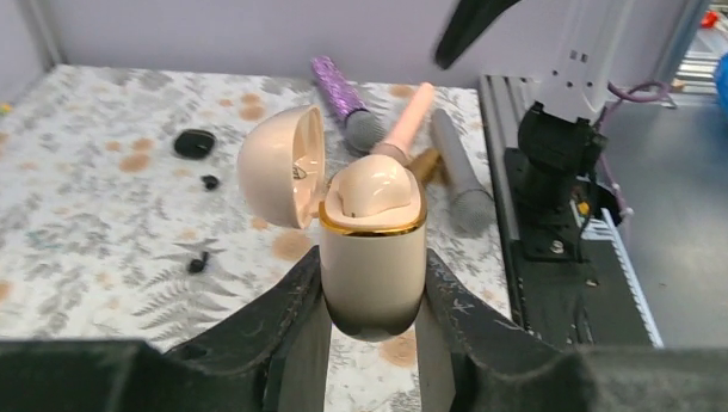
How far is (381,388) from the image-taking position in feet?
1.50

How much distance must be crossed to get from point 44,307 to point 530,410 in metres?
0.58

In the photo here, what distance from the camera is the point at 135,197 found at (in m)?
0.64

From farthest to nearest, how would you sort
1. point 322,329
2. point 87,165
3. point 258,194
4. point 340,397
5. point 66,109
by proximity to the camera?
point 66,109 → point 87,165 → point 340,397 → point 322,329 → point 258,194

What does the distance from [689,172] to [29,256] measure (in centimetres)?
82.3

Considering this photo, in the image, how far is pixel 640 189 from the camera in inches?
25.90

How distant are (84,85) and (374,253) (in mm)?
878

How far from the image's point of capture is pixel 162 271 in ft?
1.81

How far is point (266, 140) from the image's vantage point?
9.9cm

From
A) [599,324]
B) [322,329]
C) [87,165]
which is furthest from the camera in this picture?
[87,165]

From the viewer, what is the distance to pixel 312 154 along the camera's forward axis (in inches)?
4.43

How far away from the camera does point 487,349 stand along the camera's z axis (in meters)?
0.08

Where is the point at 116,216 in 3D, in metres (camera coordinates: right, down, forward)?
(-0.291, 0.012, 0.610)

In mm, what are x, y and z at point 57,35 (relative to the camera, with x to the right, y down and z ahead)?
(-516, -288, 868)

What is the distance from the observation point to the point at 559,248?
1.865 feet

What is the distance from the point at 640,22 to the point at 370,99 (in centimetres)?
44.2

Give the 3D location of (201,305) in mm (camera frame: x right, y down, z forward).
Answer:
(-163, 99, 521)

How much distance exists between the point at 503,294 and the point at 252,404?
50.8 centimetres

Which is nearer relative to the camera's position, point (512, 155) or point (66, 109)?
point (512, 155)

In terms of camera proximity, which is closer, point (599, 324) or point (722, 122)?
point (599, 324)

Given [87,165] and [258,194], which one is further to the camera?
[87,165]

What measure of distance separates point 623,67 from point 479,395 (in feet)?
3.01

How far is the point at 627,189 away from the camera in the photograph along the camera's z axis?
65.8 centimetres
